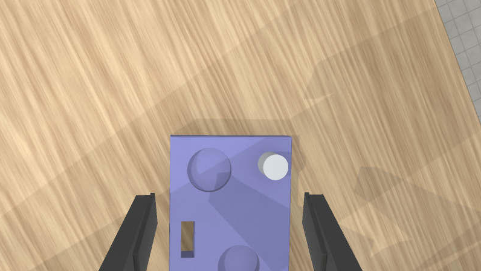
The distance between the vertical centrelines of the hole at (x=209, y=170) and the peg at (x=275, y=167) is 3.3 cm.
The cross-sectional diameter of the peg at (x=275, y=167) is 1.3 cm.
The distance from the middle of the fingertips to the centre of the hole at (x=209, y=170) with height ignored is 0.7 cm.
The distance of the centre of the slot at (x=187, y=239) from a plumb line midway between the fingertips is 3.3 cm.
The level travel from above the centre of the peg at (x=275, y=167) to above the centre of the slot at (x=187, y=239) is 5.9 cm.
